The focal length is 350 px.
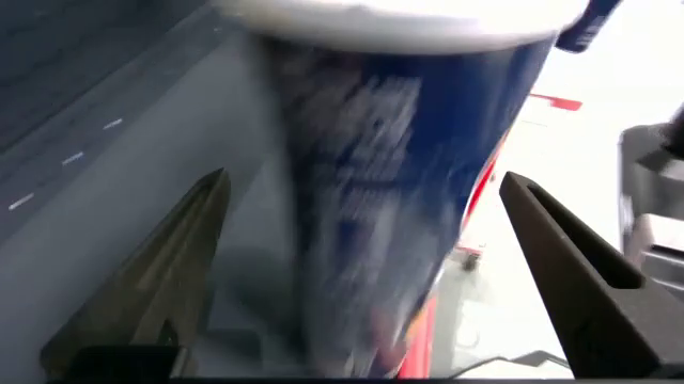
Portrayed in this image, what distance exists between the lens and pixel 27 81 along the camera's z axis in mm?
257

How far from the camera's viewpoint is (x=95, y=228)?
0.27 meters

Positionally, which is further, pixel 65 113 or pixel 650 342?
pixel 65 113

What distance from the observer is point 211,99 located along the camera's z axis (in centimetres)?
39.5

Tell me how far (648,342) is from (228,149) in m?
0.33

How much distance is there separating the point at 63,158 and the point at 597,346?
36.9cm

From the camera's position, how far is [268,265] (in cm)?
25.1

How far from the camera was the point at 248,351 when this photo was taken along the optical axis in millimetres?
213

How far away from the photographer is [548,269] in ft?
0.32

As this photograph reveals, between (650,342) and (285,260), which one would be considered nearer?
(650,342)

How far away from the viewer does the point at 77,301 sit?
0.23m

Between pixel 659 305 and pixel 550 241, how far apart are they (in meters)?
0.03

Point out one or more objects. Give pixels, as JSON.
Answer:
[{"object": "can", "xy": [395, 182]}]

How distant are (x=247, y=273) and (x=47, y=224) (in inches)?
6.67

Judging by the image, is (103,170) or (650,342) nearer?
(650,342)

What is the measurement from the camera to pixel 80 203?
0.949ft

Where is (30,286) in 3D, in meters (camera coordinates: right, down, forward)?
(-0.214, 0.058, 0.239)

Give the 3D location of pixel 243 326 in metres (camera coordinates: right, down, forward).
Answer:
(-0.064, 0.080, 0.222)
